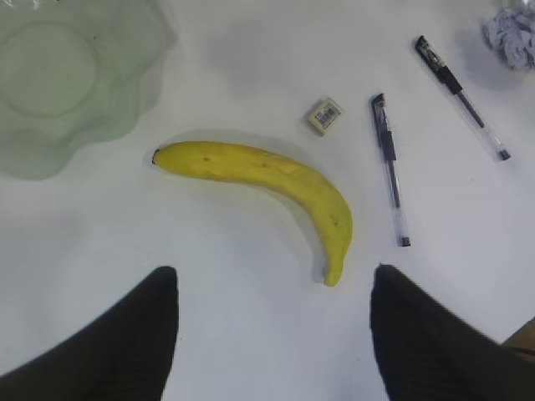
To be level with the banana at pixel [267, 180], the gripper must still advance 23 centimetres.
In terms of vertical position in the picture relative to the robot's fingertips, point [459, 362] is further down.
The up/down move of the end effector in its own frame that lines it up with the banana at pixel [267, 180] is 5 centimetres down.
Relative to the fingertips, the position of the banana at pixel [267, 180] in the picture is higher.
